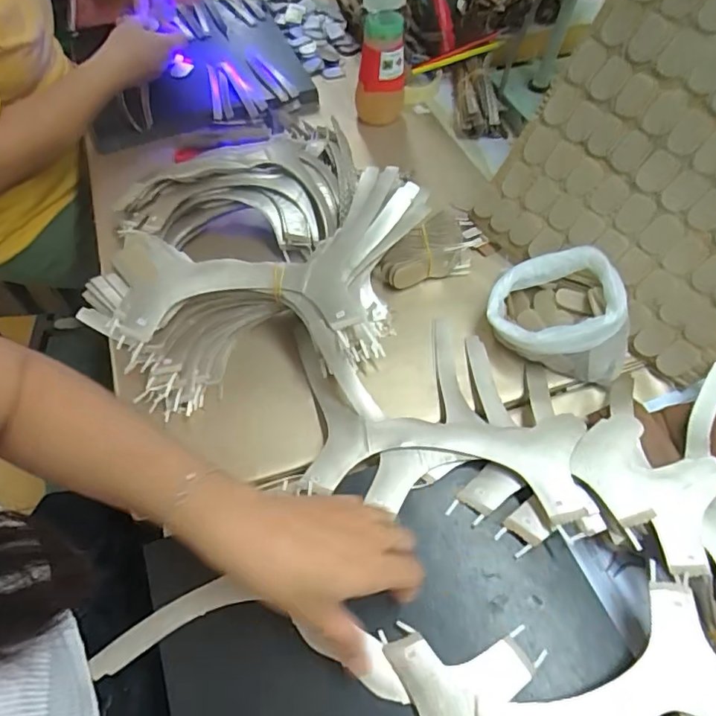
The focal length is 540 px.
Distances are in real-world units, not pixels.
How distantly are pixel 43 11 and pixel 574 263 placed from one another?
29.98 inches

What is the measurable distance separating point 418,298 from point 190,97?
444 millimetres

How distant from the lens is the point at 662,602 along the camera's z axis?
38.0cm

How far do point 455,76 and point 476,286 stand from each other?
0.365 metres

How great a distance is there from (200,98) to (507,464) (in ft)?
2.043

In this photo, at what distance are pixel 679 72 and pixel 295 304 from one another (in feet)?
1.241

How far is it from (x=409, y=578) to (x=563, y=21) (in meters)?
0.688

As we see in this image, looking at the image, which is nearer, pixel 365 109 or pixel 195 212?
pixel 195 212

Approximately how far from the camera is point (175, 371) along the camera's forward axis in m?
0.473

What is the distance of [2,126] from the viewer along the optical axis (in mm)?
596

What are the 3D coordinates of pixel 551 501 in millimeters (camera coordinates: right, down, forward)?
(144, 107, 413)

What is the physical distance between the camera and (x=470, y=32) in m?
0.727

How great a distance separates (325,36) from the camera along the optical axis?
0.799 m

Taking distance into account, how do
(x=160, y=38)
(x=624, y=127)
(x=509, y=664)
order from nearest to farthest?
(x=509, y=664)
(x=624, y=127)
(x=160, y=38)

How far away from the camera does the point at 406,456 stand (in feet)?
1.472

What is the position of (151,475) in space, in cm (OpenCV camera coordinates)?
(-12.4, 7.0, 31.6)

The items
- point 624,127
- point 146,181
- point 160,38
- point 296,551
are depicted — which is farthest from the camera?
point 160,38

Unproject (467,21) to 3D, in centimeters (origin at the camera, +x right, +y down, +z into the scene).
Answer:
(14.7, -45.8, 72.4)

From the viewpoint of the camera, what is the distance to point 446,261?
55.1 centimetres

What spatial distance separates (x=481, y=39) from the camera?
72.6 cm

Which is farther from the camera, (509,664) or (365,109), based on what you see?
(365,109)

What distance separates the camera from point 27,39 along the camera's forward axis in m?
0.633
